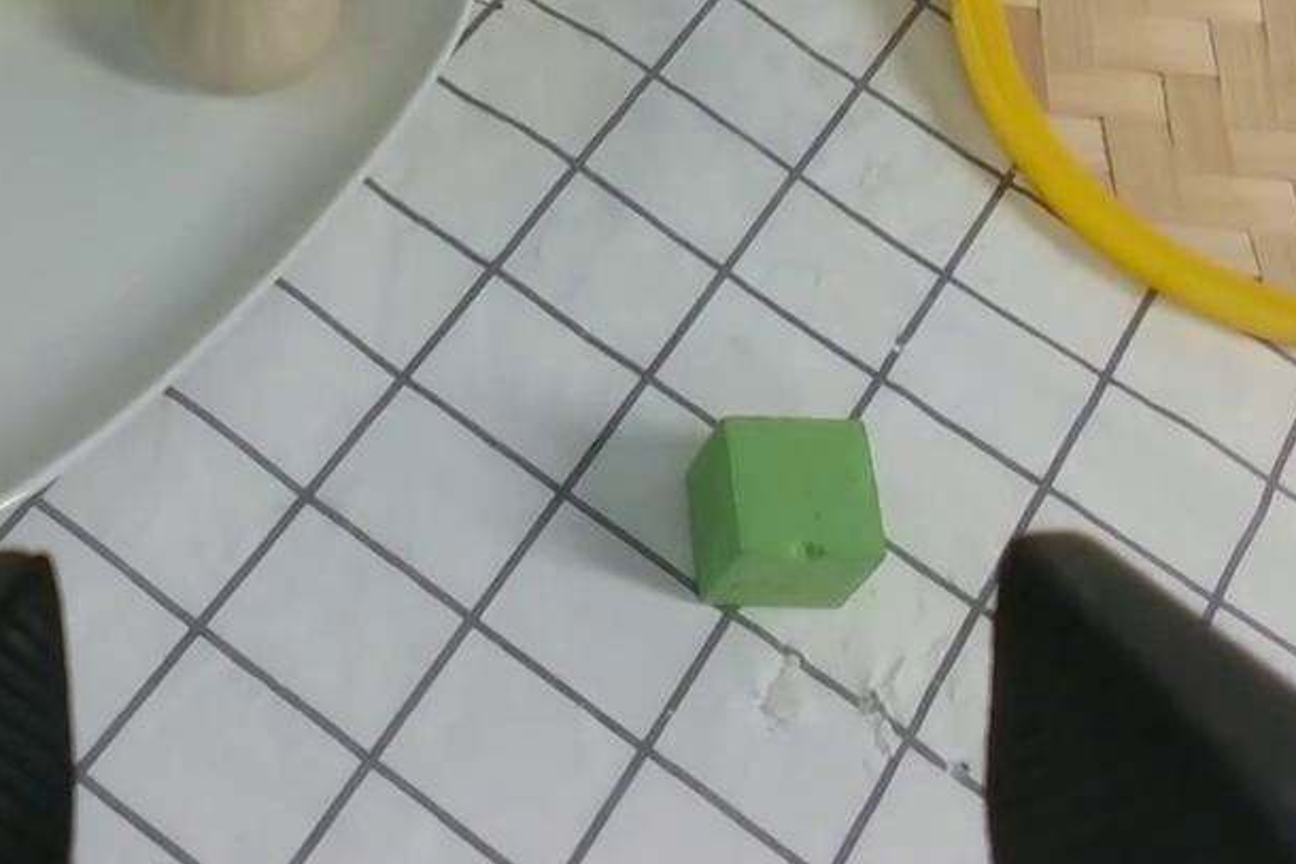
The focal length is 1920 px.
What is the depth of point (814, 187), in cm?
51.5
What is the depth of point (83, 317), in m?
0.454
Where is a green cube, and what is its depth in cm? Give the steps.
Pixel: (787, 525)
Edge pixels: (691, 511), (880, 511)
Size in pixels = 880 - 691 = 189 px
Real size ≈ 4.3 cm
Distance = focal length · real size / size in pixels = 1920 · 4.3 / 189 = 43.7 cm
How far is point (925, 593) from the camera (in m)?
0.456
